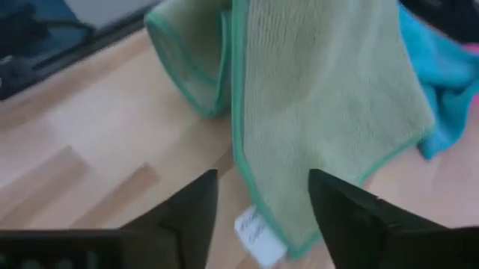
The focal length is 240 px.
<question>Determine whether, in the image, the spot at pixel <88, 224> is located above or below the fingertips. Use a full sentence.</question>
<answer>In the image, the spot at pixel <88, 224> is below the fingertips.</answer>
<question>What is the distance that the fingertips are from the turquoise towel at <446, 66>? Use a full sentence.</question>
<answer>The turquoise towel at <446, 66> is located 27.0 centimeters from the end effector's fingertips.</answer>
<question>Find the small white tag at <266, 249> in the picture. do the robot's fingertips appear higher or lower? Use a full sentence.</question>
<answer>In the picture, the robot's fingertips appear higher than the small white tag at <266, 249>.</answer>
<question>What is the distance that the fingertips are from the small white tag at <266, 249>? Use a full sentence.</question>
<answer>The small white tag at <266, 249> is located 7.0 centimeters from the end effector's fingertips.</answer>
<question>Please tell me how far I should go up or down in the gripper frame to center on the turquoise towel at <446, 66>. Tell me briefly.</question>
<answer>Go 3.6 centimeters up.</answer>
